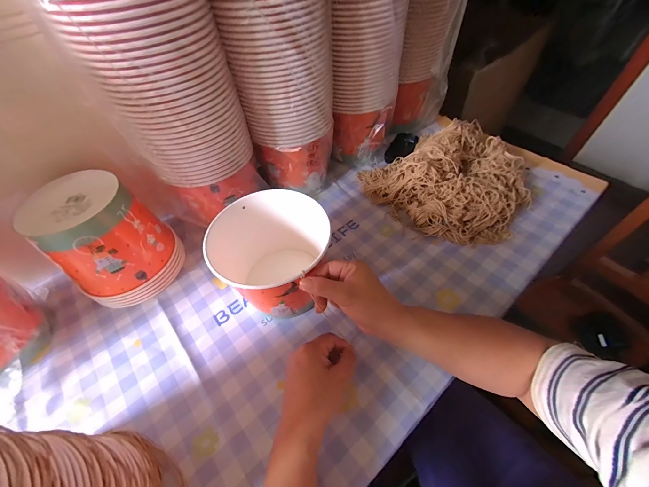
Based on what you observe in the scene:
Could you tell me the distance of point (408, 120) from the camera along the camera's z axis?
0.67 meters

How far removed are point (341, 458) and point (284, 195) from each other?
0.34 metres

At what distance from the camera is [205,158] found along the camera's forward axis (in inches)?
15.66

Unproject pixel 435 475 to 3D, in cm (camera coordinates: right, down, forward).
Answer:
(18.6, 39.0, 45.8)

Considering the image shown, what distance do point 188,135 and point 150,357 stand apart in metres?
0.33

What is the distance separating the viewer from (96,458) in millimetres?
258

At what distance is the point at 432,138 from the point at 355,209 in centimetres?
23.2

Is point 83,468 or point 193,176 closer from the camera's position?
point 83,468

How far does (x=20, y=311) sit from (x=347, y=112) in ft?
1.97

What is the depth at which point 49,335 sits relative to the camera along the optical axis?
0.42 m

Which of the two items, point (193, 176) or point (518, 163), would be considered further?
point (518, 163)

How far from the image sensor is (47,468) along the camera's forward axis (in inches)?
8.33

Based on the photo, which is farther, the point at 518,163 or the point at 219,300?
the point at 518,163

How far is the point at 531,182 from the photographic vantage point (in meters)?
0.59

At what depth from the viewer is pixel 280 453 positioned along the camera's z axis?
265 millimetres

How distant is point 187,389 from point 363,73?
57.2cm

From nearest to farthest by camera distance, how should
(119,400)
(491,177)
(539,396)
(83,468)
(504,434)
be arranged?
(83,468) → (539,396) → (119,400) → (504,434) → (491,177)

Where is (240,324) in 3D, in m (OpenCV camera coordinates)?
(-0.131, 0.126, 0.426)

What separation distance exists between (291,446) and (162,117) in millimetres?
399

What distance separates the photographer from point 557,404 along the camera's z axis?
27.1 cm

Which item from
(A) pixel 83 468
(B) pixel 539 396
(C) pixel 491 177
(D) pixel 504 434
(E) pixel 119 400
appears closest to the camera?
(A) pixel 83 468

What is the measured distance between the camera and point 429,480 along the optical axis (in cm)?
45.9

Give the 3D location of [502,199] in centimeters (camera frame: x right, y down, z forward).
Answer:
(31.0, -7.7, 47.7)
